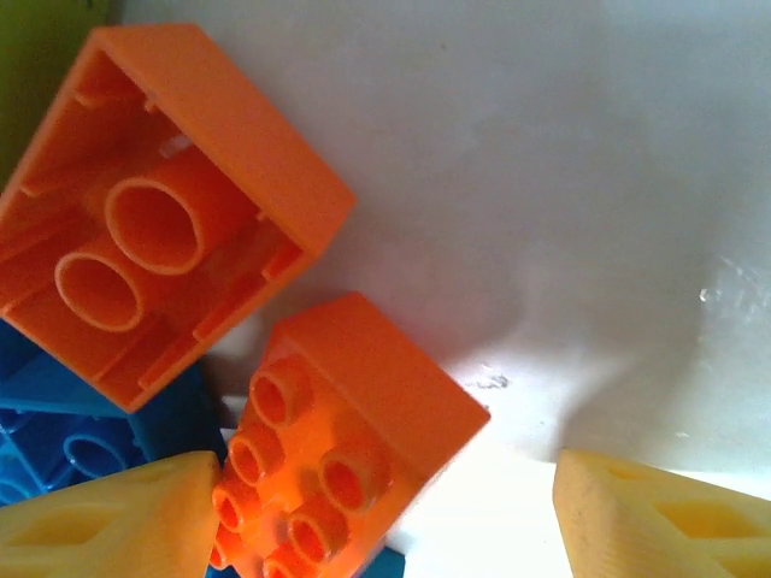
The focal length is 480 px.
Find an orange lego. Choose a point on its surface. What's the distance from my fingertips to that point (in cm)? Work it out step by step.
Where the fingertips would meet: pixel (388, 473), depth ≈ 9.3 cm
Orange lego: pixel (343, 434), depth ≈ 7.1 cm
Ahead = object depth - fingertip depth = 7.1 - 9.3 = -2.2 cm
Right of the fingertips ≈ -0.7 cm
Down from the fingertips ≈ -1.4 cm
Distance = √(ahead² + right² + down²) = √((-2.2)² + (-0.7)² + (-1.4)²) = 2.7 cm
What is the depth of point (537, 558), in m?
0.116
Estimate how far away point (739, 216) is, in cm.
6.6
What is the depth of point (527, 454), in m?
0.098
